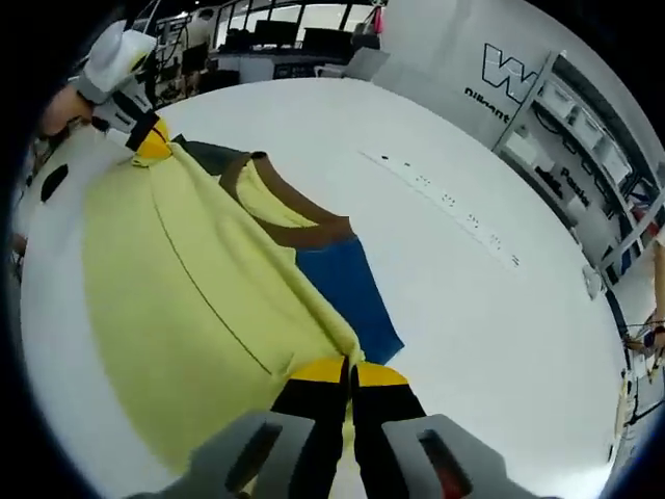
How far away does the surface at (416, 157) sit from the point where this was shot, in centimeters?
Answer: 30.1 centimeters
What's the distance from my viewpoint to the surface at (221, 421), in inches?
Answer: 3.1 inches
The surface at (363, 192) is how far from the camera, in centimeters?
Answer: 21.1 centimeters
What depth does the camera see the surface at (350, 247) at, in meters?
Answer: 0.159 meters
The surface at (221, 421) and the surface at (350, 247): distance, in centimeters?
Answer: 14.3 centimeters
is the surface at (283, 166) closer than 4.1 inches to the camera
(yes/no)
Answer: no
